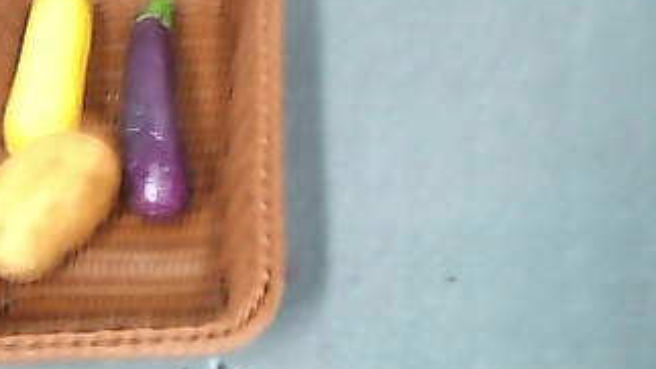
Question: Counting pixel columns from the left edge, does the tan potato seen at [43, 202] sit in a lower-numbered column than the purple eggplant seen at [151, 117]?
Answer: yes

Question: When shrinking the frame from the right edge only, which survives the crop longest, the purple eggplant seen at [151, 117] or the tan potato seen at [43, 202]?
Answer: the tan potato

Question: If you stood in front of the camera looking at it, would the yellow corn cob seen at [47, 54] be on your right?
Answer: yes

